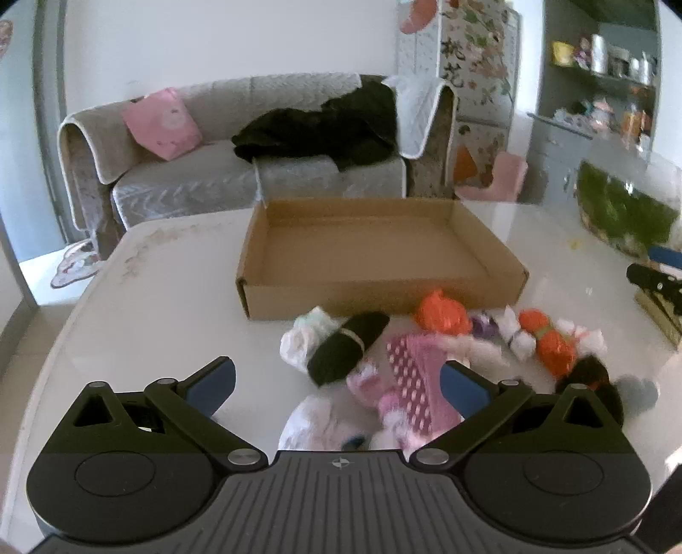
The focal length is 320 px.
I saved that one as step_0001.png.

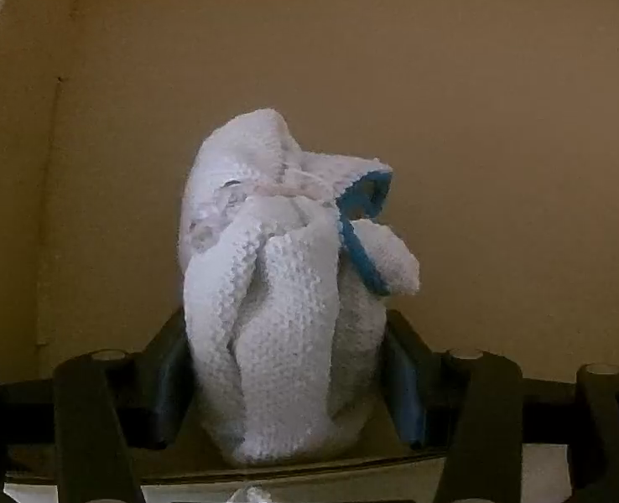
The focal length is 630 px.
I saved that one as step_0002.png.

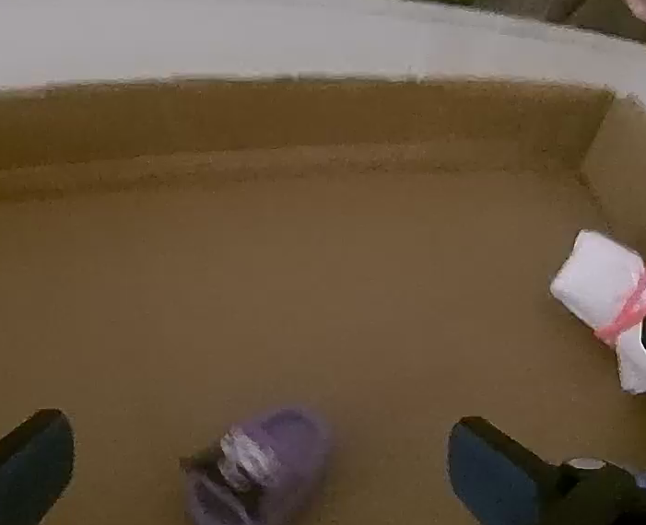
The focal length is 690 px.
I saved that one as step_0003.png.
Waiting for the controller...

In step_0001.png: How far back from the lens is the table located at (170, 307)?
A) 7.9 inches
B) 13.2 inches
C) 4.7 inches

B

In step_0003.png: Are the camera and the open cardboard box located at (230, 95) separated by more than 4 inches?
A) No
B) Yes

B

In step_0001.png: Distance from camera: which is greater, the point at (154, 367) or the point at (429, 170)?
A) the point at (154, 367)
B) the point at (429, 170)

B

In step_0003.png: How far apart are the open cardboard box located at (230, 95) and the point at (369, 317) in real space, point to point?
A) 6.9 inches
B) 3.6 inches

B

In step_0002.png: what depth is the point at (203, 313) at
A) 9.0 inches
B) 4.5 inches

B

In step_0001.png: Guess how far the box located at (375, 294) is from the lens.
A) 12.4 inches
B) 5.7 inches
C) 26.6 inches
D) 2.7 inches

A

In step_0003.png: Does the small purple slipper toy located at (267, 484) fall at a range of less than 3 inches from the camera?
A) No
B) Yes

A

